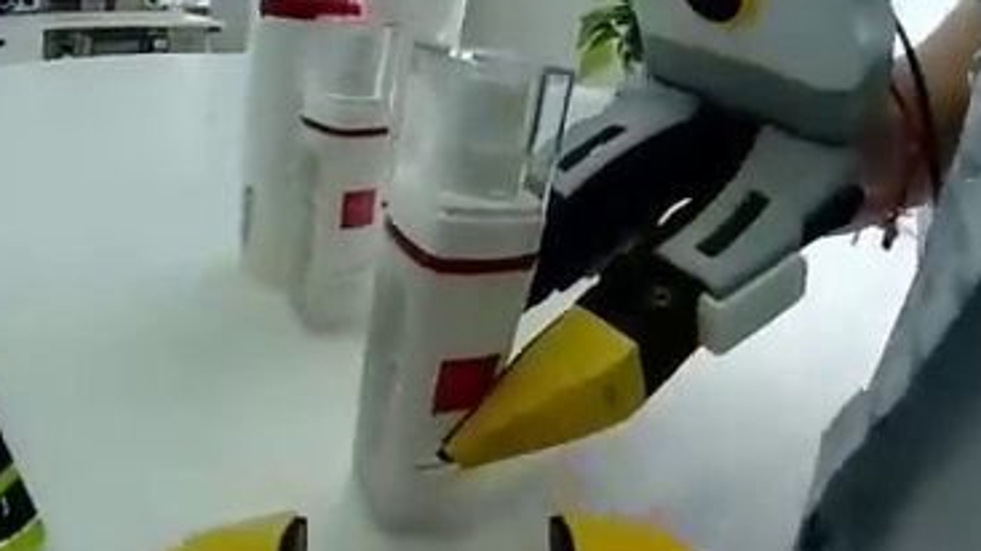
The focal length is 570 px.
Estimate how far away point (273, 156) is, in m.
0.225
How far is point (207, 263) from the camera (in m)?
0.257
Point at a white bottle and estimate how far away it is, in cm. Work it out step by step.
Pixel: (434, 319)
Edges: (374, 281), (525, 305)
Apparent span = sqrt((525 - 374)^2 + (305 - 281)^2) = 153 px
Actual span: about 3.1 cm
Distance from the camera = focal length * actual span / apparent span = 570 * 3.1 / 153 = 11.5 cm
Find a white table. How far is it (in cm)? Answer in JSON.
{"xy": [100, 252], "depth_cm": 24.7}
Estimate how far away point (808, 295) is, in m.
0.357
